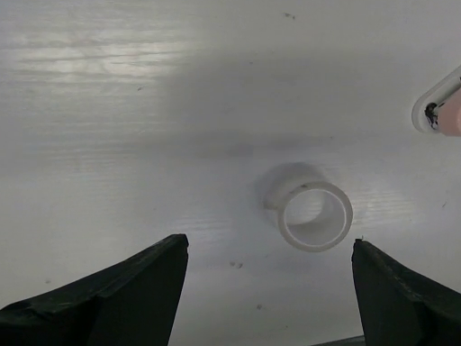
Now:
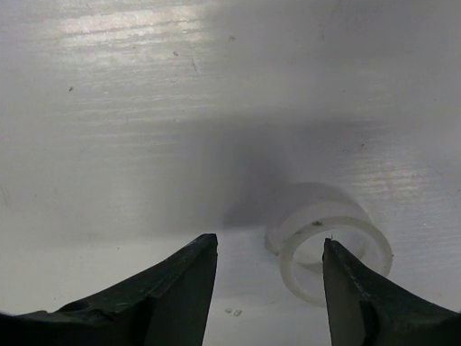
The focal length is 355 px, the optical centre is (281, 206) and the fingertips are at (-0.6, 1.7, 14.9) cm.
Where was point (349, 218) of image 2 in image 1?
[325, 183]
